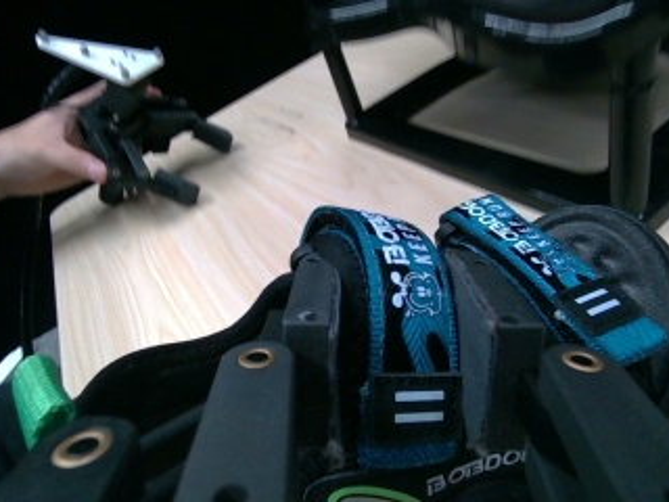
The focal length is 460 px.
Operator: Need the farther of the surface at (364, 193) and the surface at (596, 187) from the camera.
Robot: The surface at (364, 193)
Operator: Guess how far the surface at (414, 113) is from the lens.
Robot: Approx. 39.5 cm
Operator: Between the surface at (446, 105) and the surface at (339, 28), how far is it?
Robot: Approx. 13.3 cm
